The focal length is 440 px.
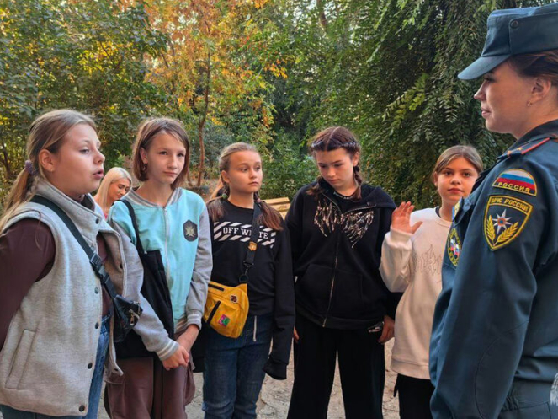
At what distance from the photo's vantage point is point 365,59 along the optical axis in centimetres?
420

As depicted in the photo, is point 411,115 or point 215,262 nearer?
point 215,262

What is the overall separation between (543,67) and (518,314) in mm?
649

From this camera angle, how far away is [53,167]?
1687 mm

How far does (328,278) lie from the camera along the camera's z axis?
2290 mm

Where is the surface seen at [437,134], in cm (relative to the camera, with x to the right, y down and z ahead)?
(130, -62, 361)

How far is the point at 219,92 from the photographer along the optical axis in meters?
9.31

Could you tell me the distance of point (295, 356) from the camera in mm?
2469

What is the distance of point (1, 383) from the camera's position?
144 centimetres

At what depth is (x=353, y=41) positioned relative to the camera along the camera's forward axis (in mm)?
4310

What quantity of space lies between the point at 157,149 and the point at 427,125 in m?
2.35

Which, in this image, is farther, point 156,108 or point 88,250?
point 156,108

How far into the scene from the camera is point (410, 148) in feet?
13.0

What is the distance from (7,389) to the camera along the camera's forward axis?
4.74 ft

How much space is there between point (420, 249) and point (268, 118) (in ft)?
30.2

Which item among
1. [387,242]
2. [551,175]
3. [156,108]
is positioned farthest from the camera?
[156,108]

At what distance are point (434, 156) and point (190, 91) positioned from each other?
20.5ft

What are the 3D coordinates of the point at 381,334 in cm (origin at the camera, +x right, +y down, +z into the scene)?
(54, 65, 230)

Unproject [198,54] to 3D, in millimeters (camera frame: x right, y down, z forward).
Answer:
(-1538, -2952, 8461)

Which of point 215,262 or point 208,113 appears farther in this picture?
point 208,113

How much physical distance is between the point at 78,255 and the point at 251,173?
103cm

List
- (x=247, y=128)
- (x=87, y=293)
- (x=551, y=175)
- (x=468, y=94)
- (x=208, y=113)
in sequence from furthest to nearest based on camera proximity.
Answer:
(x=247, y=128)
(x=208, y=113)
(x=468, y=94)
(x=87, y=293)
(x=551, y=175)

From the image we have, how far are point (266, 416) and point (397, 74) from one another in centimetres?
304
